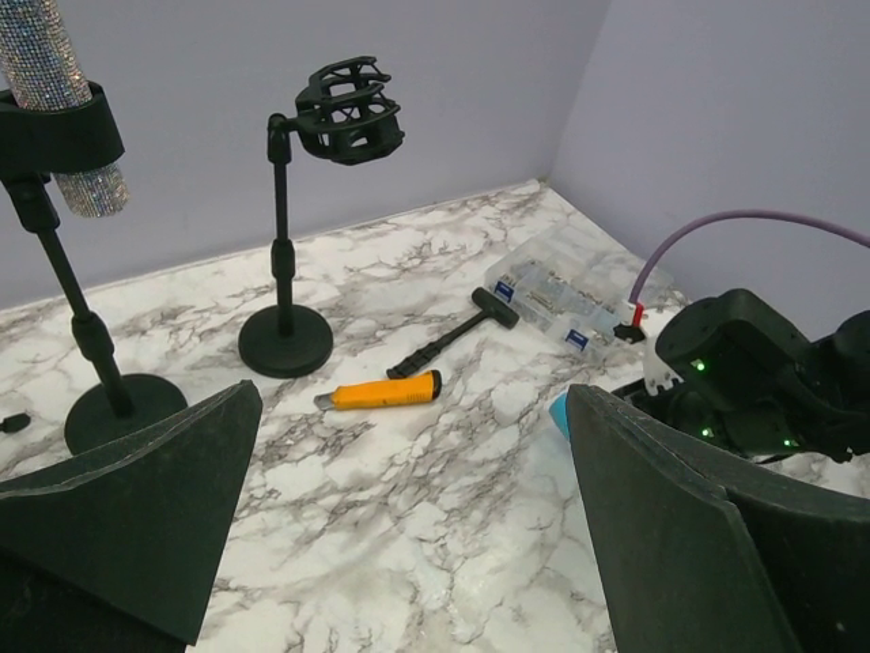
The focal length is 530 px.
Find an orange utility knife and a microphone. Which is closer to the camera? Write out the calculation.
Orange utility knife: at (422, 388), depth ≈ 60.1 cm
Microphone: at (41, 68), depth ≈ 29.9 cm
Compare the depths: 29.9 < 60.1
Closer: microphone
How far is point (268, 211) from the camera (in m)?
0.73
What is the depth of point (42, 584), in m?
0.07
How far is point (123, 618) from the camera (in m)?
0.09
